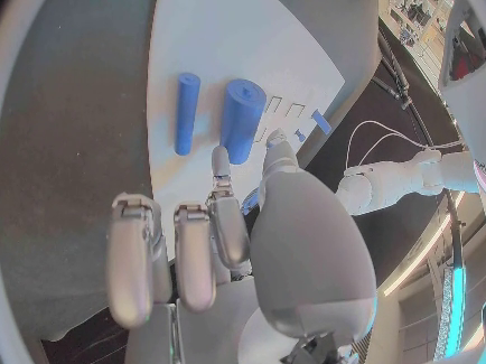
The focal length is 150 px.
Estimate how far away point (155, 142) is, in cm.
10.0
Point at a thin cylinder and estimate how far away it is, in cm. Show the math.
Location: (186, 111)
Edge pixels: (185, 155), (189, 73)
Size in pixels = sqrt((189 - 185)^2 + (155 - 73)^2) = 82 px
True size ≈ 5.0 cm
Depth = focal length * true size / size in pixels = 150 * 5.0 / 82 = 9.1 cm
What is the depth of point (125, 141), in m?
0.083
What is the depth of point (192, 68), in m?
0.082
